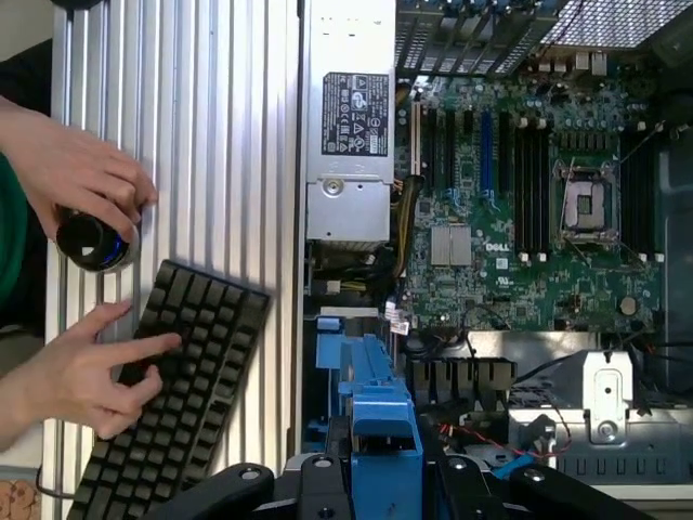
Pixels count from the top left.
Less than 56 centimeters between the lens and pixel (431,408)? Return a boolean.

True

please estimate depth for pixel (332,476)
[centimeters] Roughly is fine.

9

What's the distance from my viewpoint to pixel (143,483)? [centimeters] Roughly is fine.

44

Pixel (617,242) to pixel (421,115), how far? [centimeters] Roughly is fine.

27

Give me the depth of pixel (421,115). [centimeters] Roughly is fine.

47

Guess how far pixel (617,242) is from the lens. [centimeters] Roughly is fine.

48

